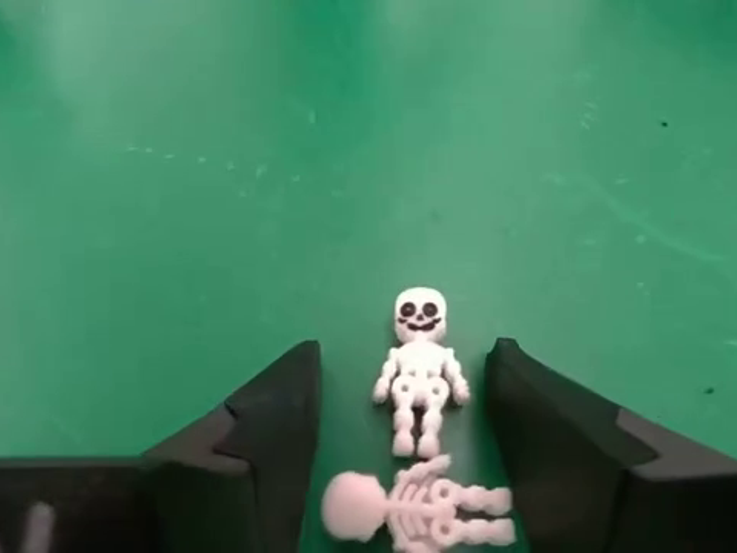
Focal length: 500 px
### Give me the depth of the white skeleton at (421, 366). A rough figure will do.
The white skeleton at (421, 366) lies at roughly 4 inches from the camera.

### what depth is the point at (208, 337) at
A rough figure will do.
The point at (208, 337) is at a depth of 4 inches.

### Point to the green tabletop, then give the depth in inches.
(171, 185), 5 inches

